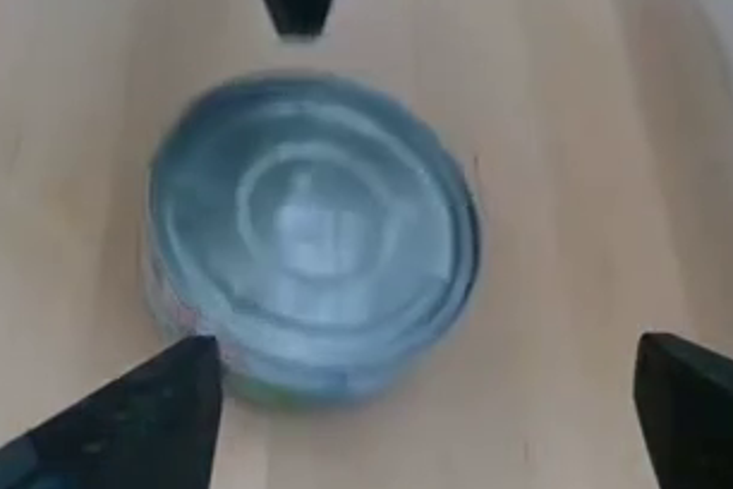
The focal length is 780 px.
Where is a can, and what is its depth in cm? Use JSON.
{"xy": [310, 262], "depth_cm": 19.6}
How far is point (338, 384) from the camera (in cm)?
18.7
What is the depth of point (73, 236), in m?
0.207
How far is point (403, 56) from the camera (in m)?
0.278
